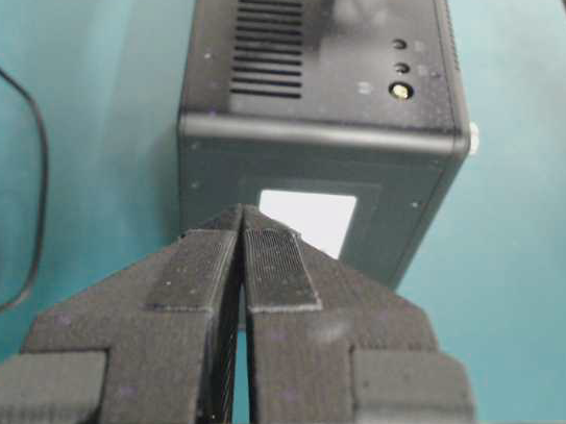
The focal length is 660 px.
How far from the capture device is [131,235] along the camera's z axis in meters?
0.456

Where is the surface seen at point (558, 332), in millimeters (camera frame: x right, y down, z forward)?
(185, 81, 453)

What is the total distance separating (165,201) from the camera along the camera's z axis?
475mm

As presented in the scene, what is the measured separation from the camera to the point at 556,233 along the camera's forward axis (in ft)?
1.636

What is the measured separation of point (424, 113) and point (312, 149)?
0.162ft

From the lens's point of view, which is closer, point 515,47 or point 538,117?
point 538,117

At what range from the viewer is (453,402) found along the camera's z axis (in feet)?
0.253

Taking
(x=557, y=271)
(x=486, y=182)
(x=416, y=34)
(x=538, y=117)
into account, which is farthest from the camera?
(x=538, y=117)

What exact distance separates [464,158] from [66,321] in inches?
8.85

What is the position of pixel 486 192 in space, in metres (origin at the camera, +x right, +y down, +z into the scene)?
(0.155, -0.015, 0.512)

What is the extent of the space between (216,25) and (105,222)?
0.211 meters

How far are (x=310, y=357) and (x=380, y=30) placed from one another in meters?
0.246

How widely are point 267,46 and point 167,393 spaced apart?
233 millimetres

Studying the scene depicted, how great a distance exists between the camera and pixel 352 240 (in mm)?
328

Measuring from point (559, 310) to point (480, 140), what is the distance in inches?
6.00

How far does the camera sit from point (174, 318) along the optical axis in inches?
3.43

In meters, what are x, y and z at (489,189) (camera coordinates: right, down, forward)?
(0.158, -0.018, 0.515)

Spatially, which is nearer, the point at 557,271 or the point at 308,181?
the point at 308,181

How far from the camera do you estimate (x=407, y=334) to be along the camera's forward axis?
8.6 cm

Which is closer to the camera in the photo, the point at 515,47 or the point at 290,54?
the point at 290,54

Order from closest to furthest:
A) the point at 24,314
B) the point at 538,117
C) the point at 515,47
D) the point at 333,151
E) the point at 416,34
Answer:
the point at 333,151, the point at 416,34, the point at 24,314, the point at 538,117, the point at 515,47

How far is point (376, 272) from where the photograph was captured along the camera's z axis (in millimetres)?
352

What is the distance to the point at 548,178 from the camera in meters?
0.527
